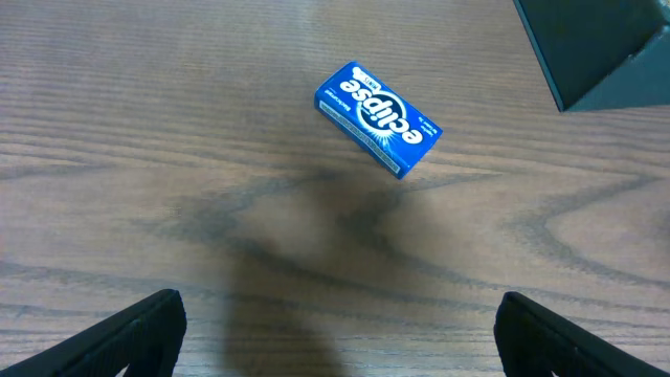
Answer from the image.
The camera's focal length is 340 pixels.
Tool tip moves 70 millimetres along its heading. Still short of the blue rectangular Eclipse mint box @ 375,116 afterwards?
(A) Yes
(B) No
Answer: (A) Yes
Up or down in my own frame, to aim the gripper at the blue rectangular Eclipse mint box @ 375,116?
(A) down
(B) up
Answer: (B) up
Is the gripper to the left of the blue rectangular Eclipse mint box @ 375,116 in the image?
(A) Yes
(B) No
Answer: (A) Yes
